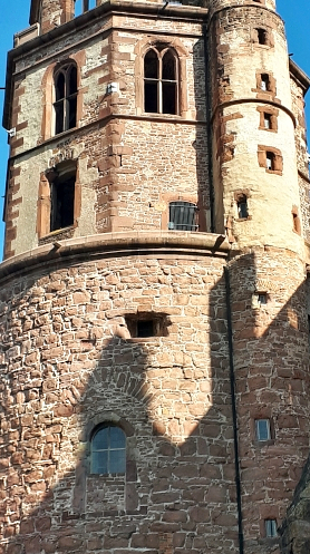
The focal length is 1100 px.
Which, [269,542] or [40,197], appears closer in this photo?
[269,542]

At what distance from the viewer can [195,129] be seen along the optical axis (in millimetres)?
23835

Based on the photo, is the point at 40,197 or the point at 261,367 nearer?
the point at 261,367

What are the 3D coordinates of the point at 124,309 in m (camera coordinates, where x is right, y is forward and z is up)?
(-0.56, 20.10, -0.58)

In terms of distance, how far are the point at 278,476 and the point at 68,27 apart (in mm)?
12286

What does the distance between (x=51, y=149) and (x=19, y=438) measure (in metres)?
7.40

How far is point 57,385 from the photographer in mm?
19807

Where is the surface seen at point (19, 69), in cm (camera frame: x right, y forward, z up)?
(-330, 2653, 505)

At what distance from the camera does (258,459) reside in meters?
18.9

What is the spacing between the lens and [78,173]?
23.6 metres

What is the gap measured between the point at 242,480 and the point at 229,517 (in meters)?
0.67

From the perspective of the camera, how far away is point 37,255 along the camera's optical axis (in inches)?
830

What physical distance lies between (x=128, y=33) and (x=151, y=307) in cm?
775

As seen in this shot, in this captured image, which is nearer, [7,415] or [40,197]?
[7,415]

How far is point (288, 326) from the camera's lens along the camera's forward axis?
2016 cm

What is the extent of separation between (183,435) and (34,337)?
3.55 meters

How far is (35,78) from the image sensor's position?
26.0 metres

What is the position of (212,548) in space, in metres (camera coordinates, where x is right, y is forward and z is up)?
(0.94, 18.22, -4.42)

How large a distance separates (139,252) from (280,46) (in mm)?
6550

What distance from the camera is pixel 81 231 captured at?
74.6 ft

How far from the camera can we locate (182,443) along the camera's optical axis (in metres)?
18.9
